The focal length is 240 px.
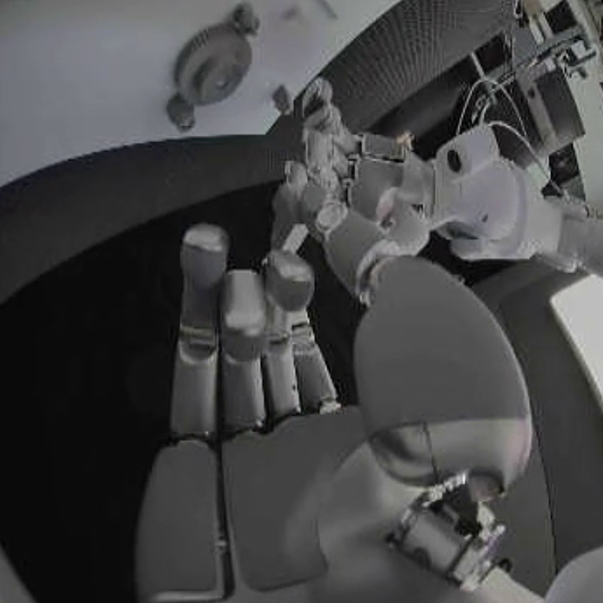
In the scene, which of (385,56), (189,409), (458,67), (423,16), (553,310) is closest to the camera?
(189,409)

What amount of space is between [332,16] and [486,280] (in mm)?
3050

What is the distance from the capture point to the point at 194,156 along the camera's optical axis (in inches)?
9.84

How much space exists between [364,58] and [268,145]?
0.618 feet

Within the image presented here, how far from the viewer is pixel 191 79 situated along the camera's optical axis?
131 mm

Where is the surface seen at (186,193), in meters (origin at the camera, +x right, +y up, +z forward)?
(-0.172, 0.121, 0.312)

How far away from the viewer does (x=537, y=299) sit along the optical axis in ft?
5.574

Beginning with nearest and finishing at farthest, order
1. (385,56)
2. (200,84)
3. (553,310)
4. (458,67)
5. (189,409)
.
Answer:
1. (189,409)
2. (200,84)
3. (385,56)
4. (458,67)
5. (553,310)

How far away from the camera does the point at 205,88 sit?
0.449ft

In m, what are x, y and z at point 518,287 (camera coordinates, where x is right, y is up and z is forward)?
(2.423, 0.070, 1.927)

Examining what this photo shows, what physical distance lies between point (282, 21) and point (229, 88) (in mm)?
61

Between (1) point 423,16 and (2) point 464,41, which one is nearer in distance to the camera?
(1) point 423,16

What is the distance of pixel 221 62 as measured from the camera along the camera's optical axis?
4.99 inches

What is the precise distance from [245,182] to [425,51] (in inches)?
15.78

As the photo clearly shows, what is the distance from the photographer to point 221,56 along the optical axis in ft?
0.408

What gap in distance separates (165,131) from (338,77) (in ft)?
0.777

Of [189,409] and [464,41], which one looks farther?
[464,41]

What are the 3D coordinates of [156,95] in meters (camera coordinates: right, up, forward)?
(-0.115, 0.118, 0.134)

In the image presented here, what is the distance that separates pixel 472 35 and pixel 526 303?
8.558 feet

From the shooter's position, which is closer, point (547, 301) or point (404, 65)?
point (404, 65)

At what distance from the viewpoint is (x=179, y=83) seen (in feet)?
0.424

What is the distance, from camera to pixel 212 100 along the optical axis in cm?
15.2

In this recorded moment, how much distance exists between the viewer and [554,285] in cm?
157.5
